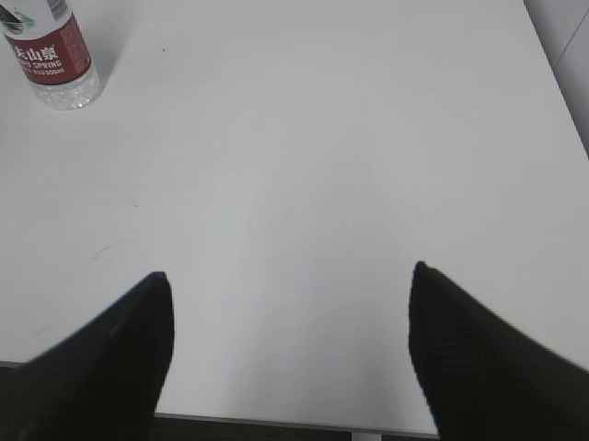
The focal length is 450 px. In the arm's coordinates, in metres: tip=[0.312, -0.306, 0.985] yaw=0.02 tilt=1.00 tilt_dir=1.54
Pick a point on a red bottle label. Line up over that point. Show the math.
Red bottle label: at (53, 59)
Going straight down, the gripper lands at: (267, 416)
Error right in the picture ~ -0.193 m
Error up in the picture ~ 0.288 m
Picture right, in the arm's axes = (cos(yaw), sin(yaw)) = (cos(0.02), sin(0.02)) = (1.000, 0.020)
Picture up, in the arm's axes = (-sin(yaw), cos(yaw)) = (-0.020, 1.000)
Move = error right * picture right + error up * picture up = -0.193 * (1.000, 0.020) + 0.288 * (-0.020, 1.000) = (-0.199, 0.284) m
Goal = tip + move = (0.312, -0.306) + (-0.199, 0.284) = (0.113, -0.022) m
Length of the move = sqrt((-0.199)**2 + 0.284**2) = 0.347 m
Lined up already (within 0.02 m)? 0.347 >= 0.02, so no
